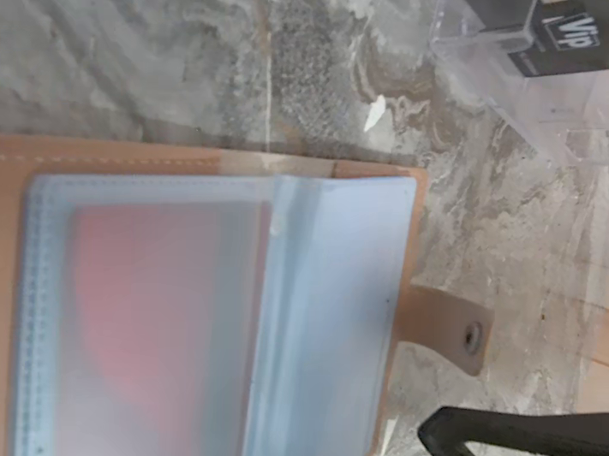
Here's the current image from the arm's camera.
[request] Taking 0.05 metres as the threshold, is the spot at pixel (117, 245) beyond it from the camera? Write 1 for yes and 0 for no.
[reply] 1
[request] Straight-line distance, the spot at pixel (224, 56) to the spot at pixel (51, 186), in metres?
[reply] I'd say 0.049 metres.
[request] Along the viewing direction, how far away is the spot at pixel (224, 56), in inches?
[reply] It's about 4.9 inches away.
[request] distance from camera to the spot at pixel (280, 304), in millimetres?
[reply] Looks like 148 millimetres.
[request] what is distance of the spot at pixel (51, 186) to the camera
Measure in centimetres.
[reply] Somewhere near 9.2 centimetres.
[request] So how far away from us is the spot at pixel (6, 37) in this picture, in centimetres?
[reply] Somewhere near 8.9 centimetres.
